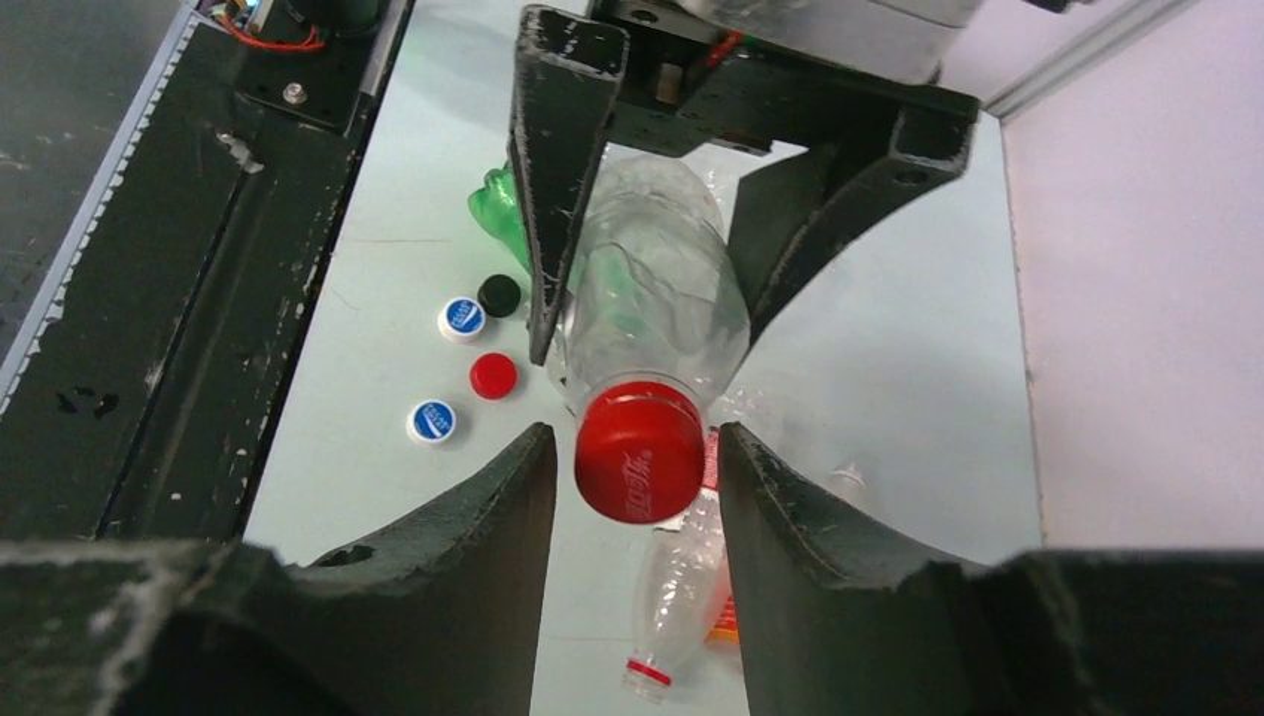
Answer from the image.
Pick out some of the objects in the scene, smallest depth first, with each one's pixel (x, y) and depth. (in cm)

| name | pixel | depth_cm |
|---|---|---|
| red bottle cap | [640, 445] | 13.6 |
| blue and white bottle cap | [433, 421] | 41.6 |
| blue and white bottle cap | [462, 319] | 44.2 |
| red bottle cap | [492, 376] | 44.6 |

